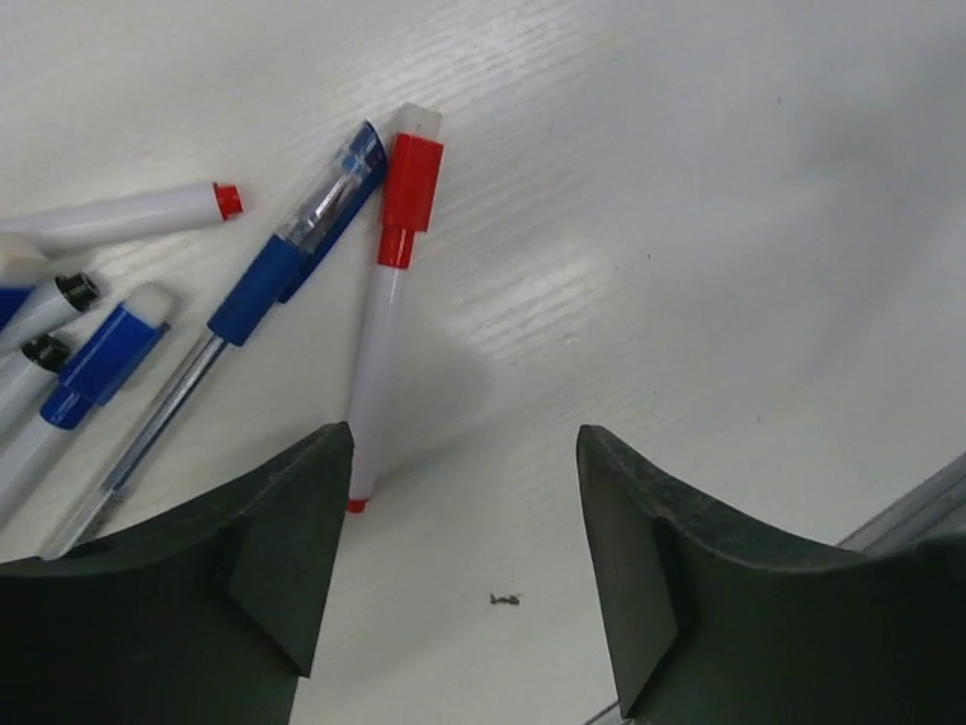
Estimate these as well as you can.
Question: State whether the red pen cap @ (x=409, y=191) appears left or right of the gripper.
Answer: Pretty sure it's left.

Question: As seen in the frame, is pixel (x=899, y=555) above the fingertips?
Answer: No.

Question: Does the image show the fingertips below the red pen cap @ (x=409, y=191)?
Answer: Yes.

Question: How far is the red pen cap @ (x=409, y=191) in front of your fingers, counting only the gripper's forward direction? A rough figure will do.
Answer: About 2 inches.

